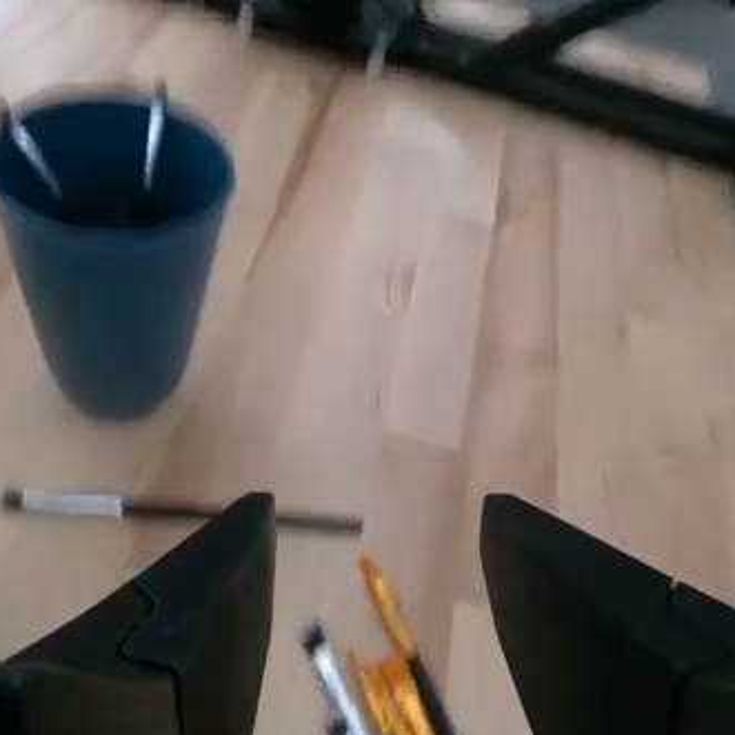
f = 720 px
Q1. Does the hand have to go higher or lower in its camera image to point at the dark blue cup?
A1. up

Q2. Where is the dark blue cup left-right relative to the gripper fingers, and how far? Report lengths in centimeters. Count right as positive.
A2. -8.1

Q3. How far does the hand have to reach forward to get level with the dark blue cup? Report lengths in centimeters.
A3. 15.2

